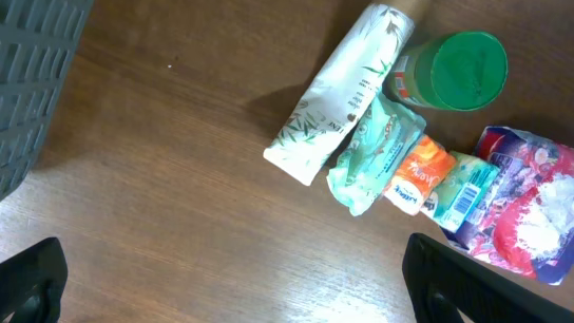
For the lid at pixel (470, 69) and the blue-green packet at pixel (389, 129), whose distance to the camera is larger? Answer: the blue-green packet
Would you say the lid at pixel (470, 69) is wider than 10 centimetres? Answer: no
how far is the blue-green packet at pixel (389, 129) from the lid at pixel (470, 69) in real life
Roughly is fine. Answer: 8 centimetres
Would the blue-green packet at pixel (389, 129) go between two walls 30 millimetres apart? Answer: no
